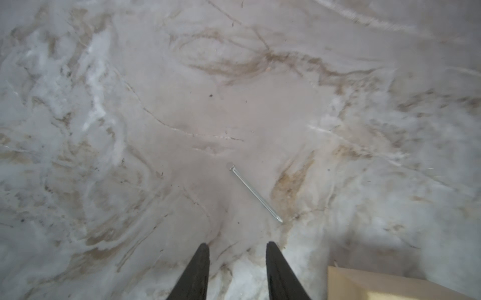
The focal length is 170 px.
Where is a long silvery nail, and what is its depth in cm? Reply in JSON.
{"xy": [233, 169], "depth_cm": 15.1}
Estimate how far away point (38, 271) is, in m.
0.133
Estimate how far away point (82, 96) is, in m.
0.167
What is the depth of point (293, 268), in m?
0.134
